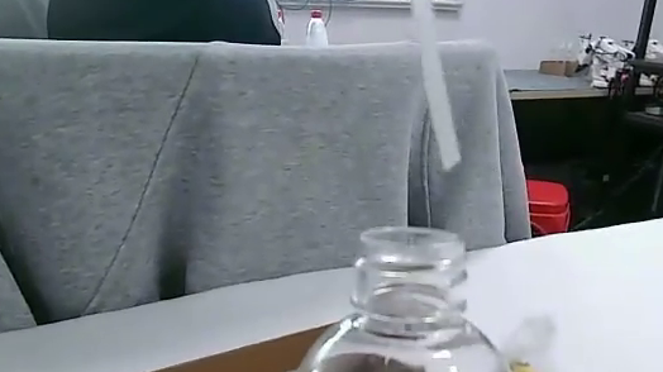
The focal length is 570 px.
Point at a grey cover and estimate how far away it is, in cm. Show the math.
Pixel: (148, 173)
Edges: (252, 47), (252, 280)
Size in pixels = 280 - 47 = 233 px
Physical size ≈ 18.2 cm
Distance from the camera = focal length · physical size / size in pixels = 570 · 18.2 / 233 = 44.5 cm
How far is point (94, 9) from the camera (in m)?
0.655
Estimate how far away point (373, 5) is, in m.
2.025
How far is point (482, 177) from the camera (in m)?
0.541
